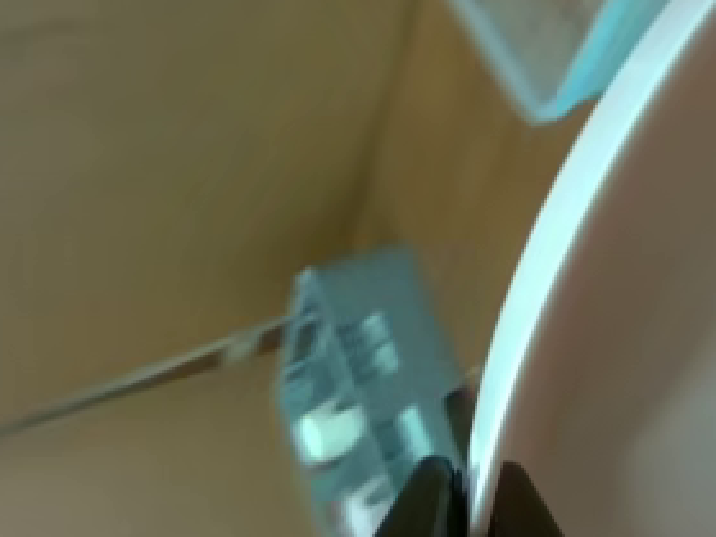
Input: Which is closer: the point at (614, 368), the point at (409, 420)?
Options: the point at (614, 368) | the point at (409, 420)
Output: the point at (614, 368)
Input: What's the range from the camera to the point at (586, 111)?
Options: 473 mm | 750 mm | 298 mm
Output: 473 mm
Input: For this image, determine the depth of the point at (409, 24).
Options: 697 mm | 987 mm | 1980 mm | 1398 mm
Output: 697 mm
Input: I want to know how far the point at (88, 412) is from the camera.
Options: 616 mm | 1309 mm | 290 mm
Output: 1309 mm
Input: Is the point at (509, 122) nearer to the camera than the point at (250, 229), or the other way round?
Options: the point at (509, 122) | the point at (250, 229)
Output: the point at (509, 122)
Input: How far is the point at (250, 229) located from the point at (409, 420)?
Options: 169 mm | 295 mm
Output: 295 mm
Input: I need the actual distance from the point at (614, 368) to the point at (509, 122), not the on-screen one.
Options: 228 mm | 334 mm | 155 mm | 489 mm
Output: 489 mm
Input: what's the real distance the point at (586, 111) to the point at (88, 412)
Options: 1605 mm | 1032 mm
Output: 1032 mm
